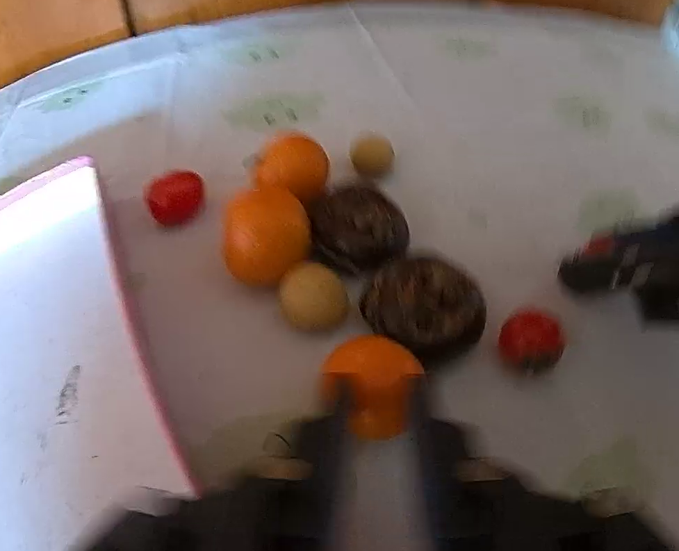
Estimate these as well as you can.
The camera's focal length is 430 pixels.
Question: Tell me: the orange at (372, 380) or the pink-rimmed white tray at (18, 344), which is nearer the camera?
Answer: The orange, I think.

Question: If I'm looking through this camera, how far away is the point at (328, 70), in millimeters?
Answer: Somewhere near 290 mm.

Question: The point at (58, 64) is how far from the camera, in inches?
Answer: Approximately 12.5 in.

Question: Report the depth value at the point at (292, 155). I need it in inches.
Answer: Around 7.3 in.

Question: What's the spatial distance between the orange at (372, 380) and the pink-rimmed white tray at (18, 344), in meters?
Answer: Around 0.164 m.

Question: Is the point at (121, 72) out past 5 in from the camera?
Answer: Yes.

